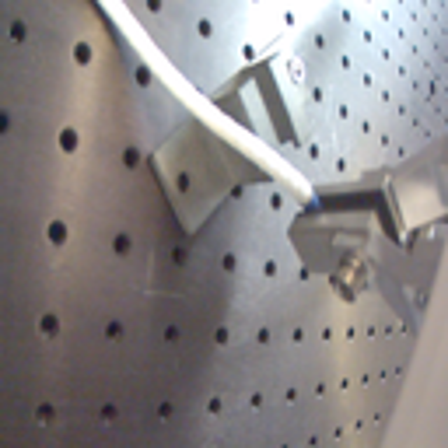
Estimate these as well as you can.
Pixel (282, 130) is 2 cm above the tabletop.
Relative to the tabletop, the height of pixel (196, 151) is 0 cm.
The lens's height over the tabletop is 13 cm.
